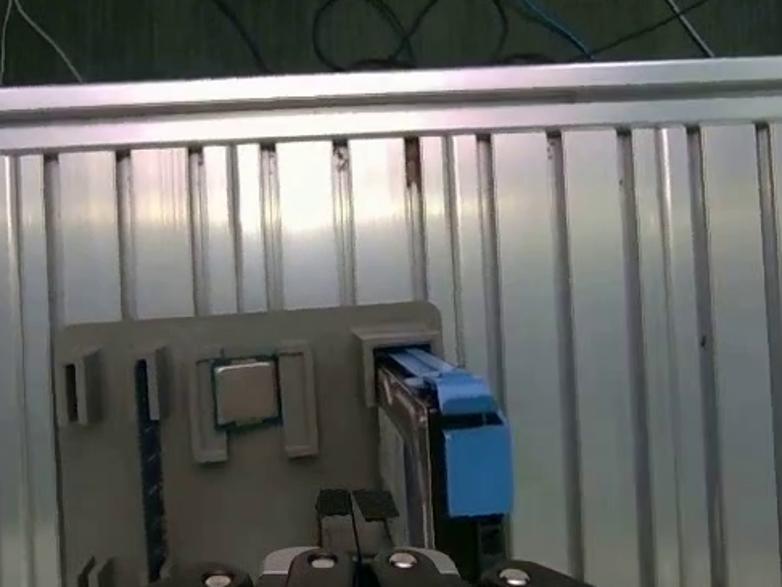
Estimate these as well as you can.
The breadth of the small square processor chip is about 0.032 m.
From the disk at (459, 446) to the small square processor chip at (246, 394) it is 0.162 m.
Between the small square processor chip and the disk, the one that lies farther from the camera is the small square processor chip.
